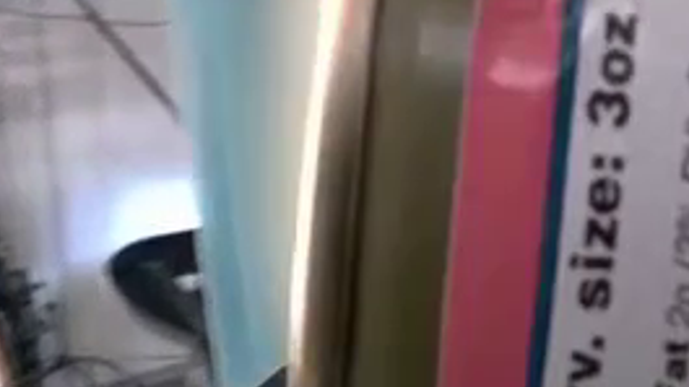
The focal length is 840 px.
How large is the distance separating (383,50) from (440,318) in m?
0.018

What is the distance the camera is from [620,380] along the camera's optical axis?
54 mm

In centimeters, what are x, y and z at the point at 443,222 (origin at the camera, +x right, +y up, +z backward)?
(0.7, -0.2, -5.5)

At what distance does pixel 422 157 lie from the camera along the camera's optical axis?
0.180 feet

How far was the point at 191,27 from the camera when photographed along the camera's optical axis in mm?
246

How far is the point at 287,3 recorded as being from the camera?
23.5 cm

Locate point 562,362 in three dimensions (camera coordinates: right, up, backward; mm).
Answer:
(14, -11, -54)

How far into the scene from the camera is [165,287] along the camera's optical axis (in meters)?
0.430

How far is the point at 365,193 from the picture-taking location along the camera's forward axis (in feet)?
0.183

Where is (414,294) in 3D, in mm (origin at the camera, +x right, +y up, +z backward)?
(5, -7, -55)

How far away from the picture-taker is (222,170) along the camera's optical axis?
0.257 m

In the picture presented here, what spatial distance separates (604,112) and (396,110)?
1.4 centimetres

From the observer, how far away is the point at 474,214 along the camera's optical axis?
0.054 m

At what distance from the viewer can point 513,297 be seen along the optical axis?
5.4 cm
